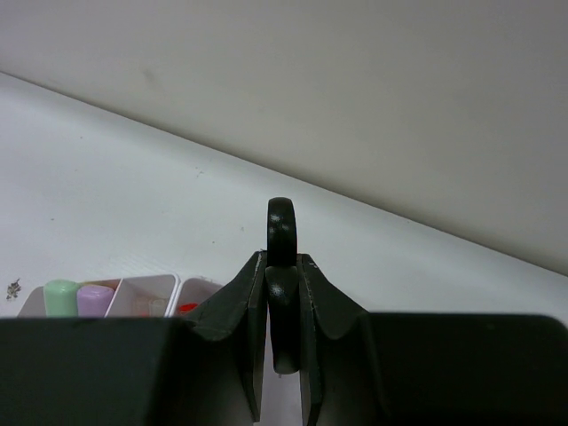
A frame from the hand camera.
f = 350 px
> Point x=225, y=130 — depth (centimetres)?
It's about 43.0 cm away.
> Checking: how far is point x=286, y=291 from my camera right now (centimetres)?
It's about 11.1 cm away.
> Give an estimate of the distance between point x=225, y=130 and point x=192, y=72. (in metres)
They're about 0.078 m apart.
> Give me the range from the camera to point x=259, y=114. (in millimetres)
It's about 381 mm away.
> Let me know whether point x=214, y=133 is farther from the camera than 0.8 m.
No.
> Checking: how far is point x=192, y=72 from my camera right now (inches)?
The depth is 15.0 in.
